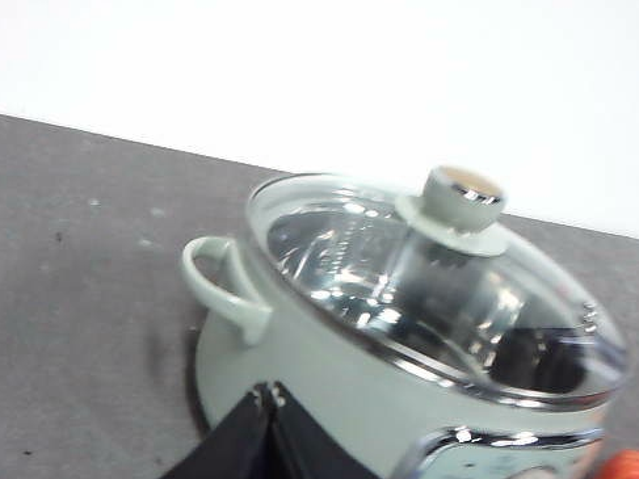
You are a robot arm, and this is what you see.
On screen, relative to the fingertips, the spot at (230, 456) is lower.
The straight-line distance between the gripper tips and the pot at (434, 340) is 34.8 centimetres.
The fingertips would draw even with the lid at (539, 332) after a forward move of 24.7 centimetres.
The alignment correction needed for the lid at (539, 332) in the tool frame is 18.1 centimetres right and 10.0 centimetres down.
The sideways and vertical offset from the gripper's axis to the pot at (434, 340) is 12.7 centimetres right and 13.0 centimetres down.
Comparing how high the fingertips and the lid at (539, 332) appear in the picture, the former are lower.
